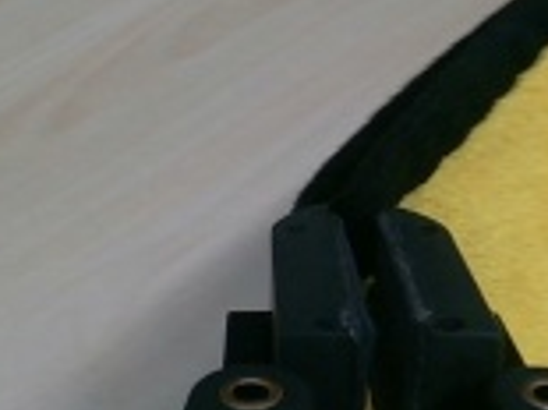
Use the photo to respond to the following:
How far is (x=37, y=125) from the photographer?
249mm

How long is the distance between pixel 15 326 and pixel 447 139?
12.8cm

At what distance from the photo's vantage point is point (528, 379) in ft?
0.24

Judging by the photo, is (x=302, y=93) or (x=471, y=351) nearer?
(x=471, y=351)

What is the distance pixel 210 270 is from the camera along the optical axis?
0.722 ft

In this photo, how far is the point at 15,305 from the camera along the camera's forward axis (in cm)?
21.3

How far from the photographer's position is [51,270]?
0.22 m

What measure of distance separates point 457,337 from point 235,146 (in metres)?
0.17

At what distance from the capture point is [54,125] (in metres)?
0.25

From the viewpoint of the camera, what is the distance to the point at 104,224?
228 mm

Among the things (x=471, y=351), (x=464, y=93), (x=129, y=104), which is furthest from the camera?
(x=129, y=104)

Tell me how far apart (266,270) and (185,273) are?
2.3 centimetres

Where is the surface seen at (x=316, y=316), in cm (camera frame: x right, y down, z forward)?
(0.5, 1.2, 8.2)

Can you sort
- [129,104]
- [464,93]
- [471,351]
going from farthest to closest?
1. [129,104]
2. [464,93]
3. [471,351]

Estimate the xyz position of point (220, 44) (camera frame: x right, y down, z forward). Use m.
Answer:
(-0.019, -0.056, 0.271)

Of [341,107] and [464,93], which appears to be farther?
[341,107]

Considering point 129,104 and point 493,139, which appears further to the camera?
point 129,104

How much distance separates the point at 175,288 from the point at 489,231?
0.09 meters

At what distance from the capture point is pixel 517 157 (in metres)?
0.17

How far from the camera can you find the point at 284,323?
0.265ft

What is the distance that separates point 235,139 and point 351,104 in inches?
1.63

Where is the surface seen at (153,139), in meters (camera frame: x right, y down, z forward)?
(-0.038, -0.021, 0.246)
